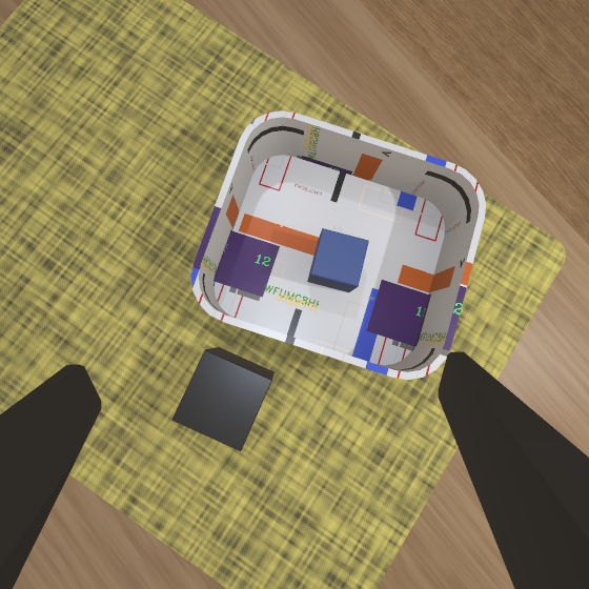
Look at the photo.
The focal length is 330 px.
- which one is more distant the block located at 224,397 or the bin located at 353,197
Tell me briefly.
- The farther one is the bin.
- Estimate the distance from the camera to the cube located at 338,261. Measure in centimeters. Round it. Tell me briefly.
- Roughly 23 centimetres.
- Say which is more distant from the camera: pixel 311,114 or pixel 507,145. Tell me briefly.
- Pixel 507,145 lies farther out.
